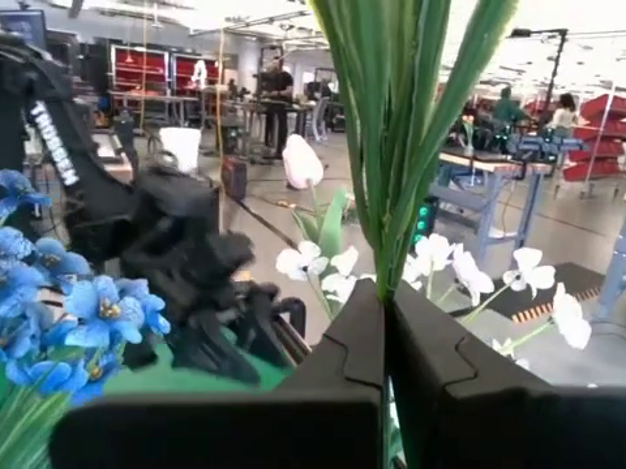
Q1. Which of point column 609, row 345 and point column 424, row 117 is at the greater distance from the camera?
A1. point column 609, row 345

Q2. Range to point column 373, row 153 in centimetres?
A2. 9.2 cm

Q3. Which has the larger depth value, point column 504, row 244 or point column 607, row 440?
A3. point column 504, row 244

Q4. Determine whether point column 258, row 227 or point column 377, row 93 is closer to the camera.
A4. point column 377, row 93

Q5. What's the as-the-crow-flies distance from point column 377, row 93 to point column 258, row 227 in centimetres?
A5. 370.2 cm

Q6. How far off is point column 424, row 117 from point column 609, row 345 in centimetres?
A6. 295.3 cm

